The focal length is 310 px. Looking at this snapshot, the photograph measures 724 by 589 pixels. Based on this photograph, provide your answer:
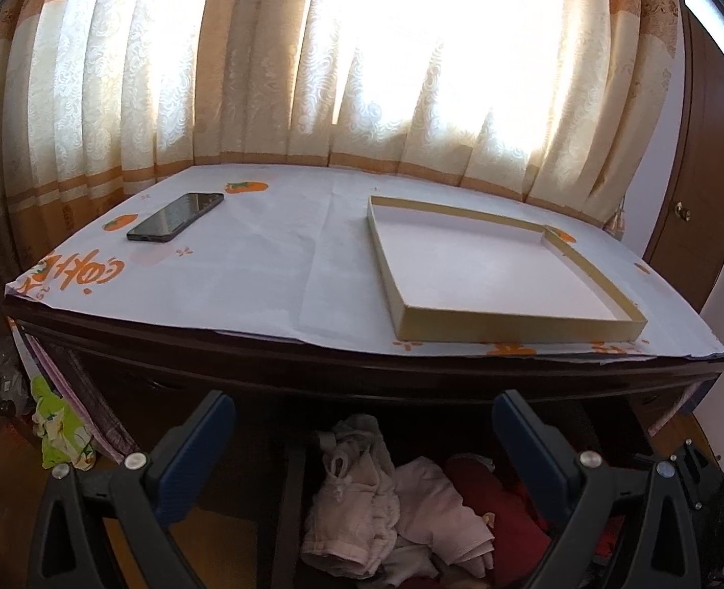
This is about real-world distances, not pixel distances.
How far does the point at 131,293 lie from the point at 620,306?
0.51 m

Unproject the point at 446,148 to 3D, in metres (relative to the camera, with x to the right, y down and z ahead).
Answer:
(0.189, -0.328, 0.629)

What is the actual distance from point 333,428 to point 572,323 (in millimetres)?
236

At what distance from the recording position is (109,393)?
11.90 inches

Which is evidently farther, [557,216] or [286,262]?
[557,216]

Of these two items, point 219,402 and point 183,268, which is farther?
point 183,268

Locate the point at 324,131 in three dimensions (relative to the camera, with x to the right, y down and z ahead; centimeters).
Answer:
(-8.0, -35.4, 60.9)

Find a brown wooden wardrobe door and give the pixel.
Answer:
(702, 186)

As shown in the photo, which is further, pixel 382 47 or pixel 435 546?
pixel 382 47

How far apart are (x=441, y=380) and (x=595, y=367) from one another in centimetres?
15.3

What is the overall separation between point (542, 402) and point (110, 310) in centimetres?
37.2

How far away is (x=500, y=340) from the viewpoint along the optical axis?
217mm

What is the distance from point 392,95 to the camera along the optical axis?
0.56 meters

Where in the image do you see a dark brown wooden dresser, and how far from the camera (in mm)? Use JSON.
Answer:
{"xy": [361, 368], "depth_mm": 198}

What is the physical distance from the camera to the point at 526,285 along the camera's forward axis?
0.32 m

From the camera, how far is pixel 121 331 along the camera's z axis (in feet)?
0.60

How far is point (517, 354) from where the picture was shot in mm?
206

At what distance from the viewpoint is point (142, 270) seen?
0.24m

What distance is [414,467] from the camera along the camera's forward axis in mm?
247
